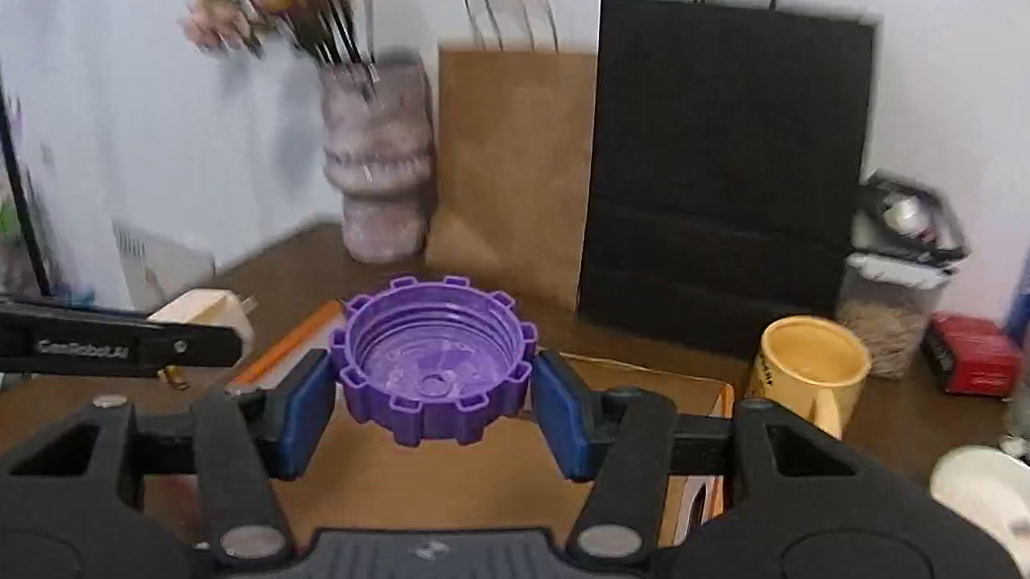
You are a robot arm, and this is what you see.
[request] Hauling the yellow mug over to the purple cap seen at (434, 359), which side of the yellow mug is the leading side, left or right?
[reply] Left
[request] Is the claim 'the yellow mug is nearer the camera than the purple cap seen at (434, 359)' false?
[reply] Yes
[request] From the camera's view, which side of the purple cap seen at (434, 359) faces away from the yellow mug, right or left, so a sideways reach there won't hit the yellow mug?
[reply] Left
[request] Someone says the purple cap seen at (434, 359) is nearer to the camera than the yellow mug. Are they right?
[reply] Yes
